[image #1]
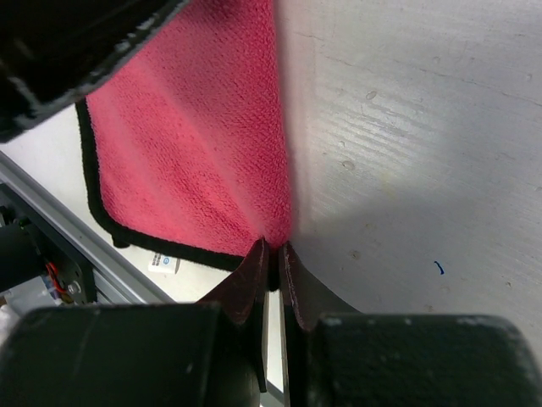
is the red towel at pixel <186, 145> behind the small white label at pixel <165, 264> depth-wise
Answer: No.
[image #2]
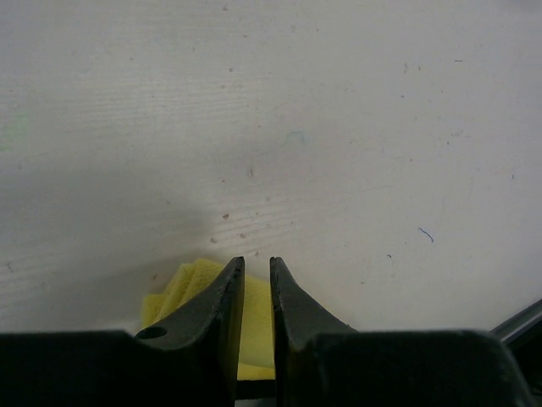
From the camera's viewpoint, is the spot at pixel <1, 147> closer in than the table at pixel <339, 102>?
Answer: Yes.
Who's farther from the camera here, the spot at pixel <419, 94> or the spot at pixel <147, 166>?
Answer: The spot at pixel <419, 94>.
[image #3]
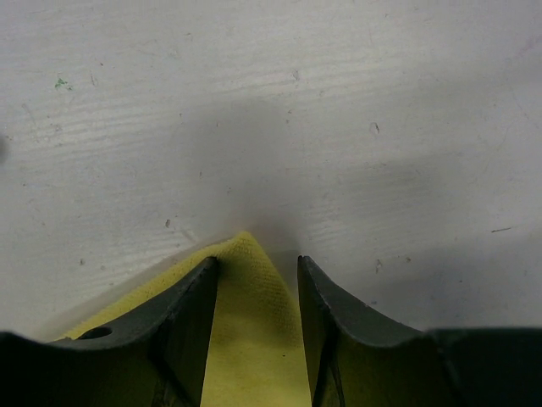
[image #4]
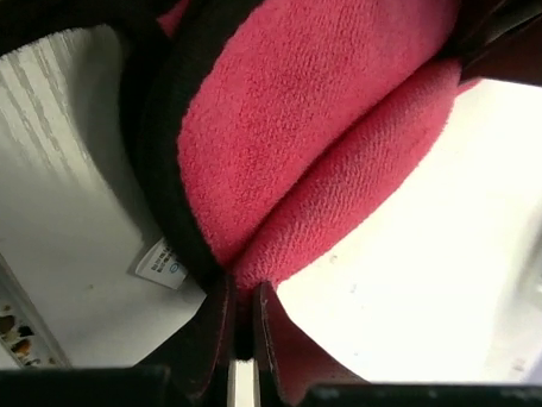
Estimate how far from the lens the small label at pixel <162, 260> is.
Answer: 14.4 cm.
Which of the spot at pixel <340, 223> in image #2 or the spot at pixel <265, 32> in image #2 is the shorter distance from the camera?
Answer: The spot at pixel <265, 32> in image #2.
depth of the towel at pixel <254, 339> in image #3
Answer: 16.1 cm.
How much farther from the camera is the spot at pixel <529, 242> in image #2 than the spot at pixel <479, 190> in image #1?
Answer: 26.8 cm.
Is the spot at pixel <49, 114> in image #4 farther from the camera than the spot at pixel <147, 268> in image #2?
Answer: No.
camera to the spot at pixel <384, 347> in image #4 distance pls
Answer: 28.7 cm.
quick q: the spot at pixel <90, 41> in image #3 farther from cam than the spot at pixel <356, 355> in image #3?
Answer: Yes.
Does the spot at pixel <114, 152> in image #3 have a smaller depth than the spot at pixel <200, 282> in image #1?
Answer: Yes.
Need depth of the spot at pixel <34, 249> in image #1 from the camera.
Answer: 33.9 cm.
